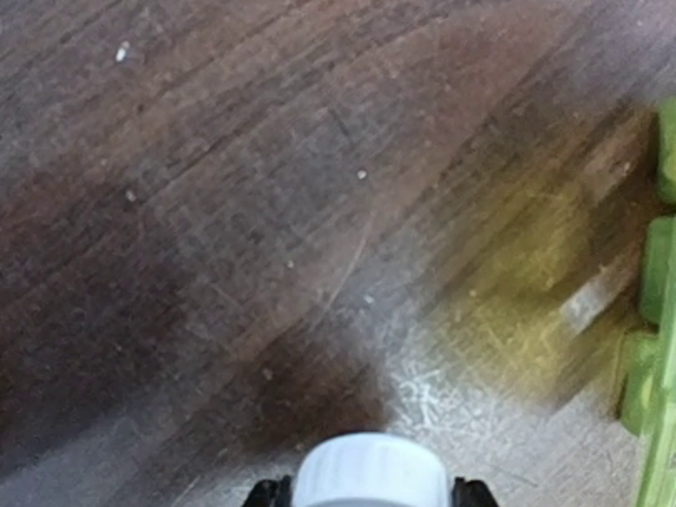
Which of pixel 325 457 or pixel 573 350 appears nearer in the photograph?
pixel 325 457

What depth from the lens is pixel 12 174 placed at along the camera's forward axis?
0.330 feet

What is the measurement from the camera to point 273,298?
112 mm

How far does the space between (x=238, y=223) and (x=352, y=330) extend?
1.25 inches

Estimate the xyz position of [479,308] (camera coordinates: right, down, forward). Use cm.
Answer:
(3.1, 1.2, 12.0)

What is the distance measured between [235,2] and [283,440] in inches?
3.59

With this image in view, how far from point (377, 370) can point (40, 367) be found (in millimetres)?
72

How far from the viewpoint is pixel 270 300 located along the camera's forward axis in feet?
0.368

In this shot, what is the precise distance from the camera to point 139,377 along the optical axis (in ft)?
0.361

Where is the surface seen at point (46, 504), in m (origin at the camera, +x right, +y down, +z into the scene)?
(-0.067, 0.058, 0.110)

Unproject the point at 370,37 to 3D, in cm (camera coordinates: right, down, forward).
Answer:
(0.6, -4.4, 10.9)

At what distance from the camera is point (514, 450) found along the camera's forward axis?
126mm

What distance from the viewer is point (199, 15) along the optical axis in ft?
0.337

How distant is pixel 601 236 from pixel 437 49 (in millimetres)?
58

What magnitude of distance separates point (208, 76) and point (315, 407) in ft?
0.233

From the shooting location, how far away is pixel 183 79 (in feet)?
0.341

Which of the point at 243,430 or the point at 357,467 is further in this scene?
the point at 243,430

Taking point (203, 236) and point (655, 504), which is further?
point (203, 236)

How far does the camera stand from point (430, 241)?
0.116 m

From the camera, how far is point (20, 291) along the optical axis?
4.09 inches

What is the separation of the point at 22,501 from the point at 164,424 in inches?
1.68
